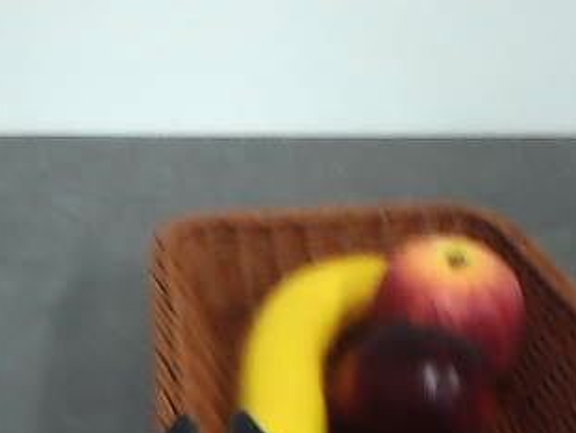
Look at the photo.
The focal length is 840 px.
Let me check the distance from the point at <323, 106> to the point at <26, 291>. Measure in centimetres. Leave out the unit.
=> 34.7
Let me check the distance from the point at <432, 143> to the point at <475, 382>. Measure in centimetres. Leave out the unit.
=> 44.7
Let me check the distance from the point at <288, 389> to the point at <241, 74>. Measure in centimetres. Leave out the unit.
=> 44.0
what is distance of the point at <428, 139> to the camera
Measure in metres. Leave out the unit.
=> 0.768
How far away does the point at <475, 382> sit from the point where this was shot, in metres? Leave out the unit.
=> 0.334
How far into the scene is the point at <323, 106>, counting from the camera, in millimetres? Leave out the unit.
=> 754
